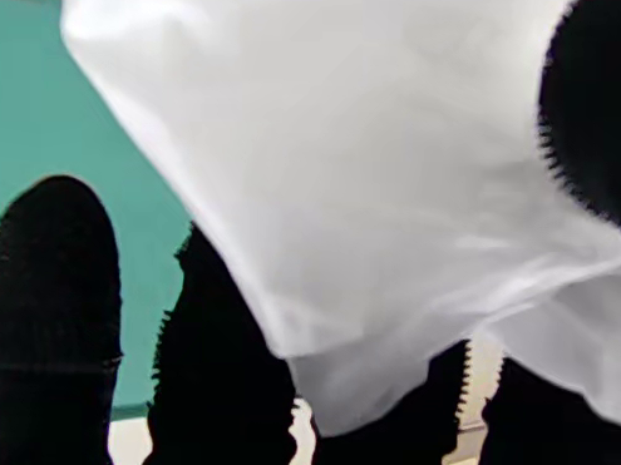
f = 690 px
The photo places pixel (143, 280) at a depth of 232 mm.
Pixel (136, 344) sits 232 mm from the camera.
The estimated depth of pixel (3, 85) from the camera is 203 mm.
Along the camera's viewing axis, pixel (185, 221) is 240 mm out.
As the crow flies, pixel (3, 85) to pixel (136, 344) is 90 mm.
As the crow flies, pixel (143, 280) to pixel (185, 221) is 25 mm.
